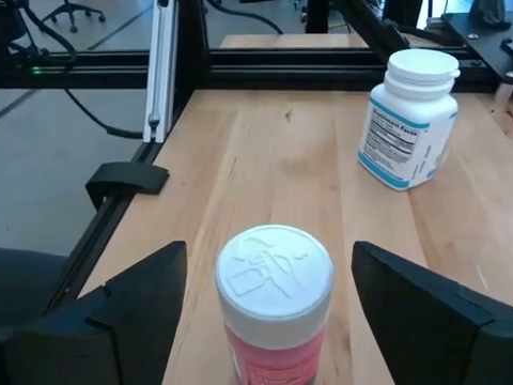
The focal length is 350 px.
**Question:** A crop window starts centred on the image; to move it farther from the white-capped medicine bottle at (413,105), should it slide right or left?
**Answer:** Left

**Question:** To widen the gap between the white cap at (276,266) and the white-capped medicine bottle at (413,105) by nudging only the white-capped medicine bottle at (413,105), which side of the white-capped medicine bottle at (413,105) do you touch, right or left, in the camera's view?
**Answer:** Left

